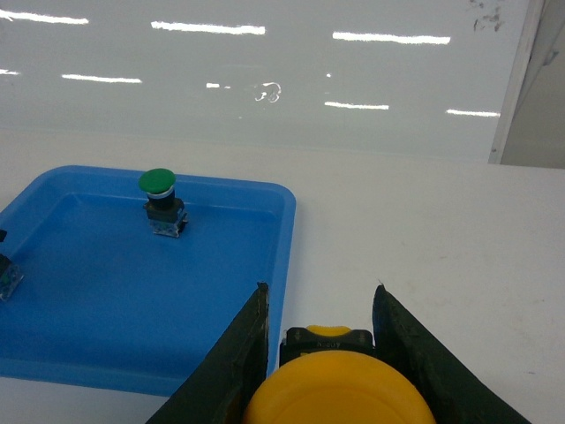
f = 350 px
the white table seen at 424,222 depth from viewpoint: 0.467 metres
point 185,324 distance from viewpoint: 0.340 metres
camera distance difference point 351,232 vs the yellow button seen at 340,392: 0.378 metres
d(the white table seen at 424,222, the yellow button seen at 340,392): 0.437 metres
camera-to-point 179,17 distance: 0.525 metres
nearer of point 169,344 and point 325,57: point 169,344
